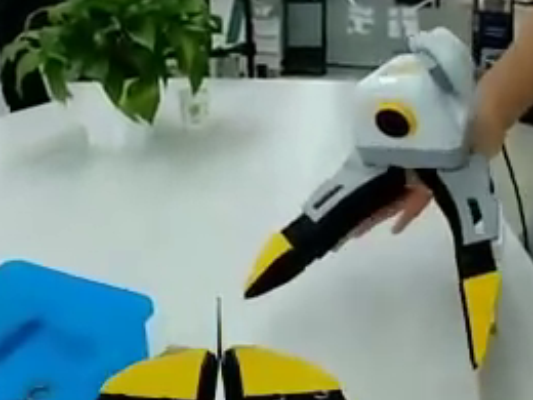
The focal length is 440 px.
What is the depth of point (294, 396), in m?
0.079
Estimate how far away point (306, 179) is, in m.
0.600
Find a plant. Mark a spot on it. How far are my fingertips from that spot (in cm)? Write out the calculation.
Where the fingertips would meet: pixel (228, 358), depth ≈ 11.6 cm
Plant: pixel (136, 33), depth ≈ 63.0 cm
Forward = object depth - fingertip depth = 63.0 - 11.6 = 51.4 cm
Right of the fingertips ≈ -12.4 cm
Down from the fingertips ≈ -24.1 cm
Straight-line distance = √(forward² + right² + down²) = √(51.4² + (-12.4)² + (-24.1)²) = 58.1 cm
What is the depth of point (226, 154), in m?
0.727
